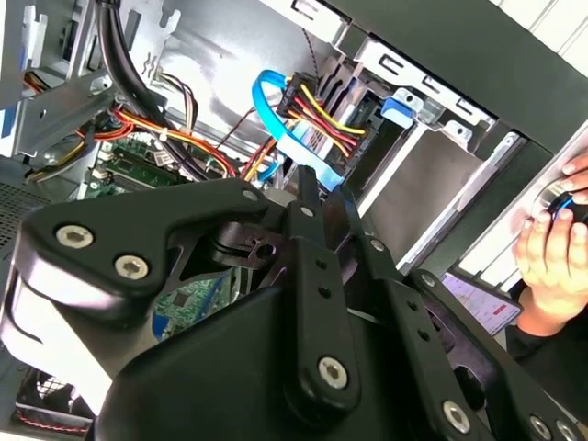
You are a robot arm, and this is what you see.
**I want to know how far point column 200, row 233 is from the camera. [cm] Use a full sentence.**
Point column 200, row 233 lies at roughly 10 cm from the camera.

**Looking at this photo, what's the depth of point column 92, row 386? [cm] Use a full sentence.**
The camera is separated from point column 92, row 386 by 6 cm.

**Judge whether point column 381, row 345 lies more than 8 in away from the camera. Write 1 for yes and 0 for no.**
0

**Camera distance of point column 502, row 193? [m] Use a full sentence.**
From the lens, point column 502, row 193 is about 0.20 m away.

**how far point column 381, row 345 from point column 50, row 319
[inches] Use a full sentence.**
A straight line from point column 381, row 345 to point column 50, row 319 would be 3 in long.

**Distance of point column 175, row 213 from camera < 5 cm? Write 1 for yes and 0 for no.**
0

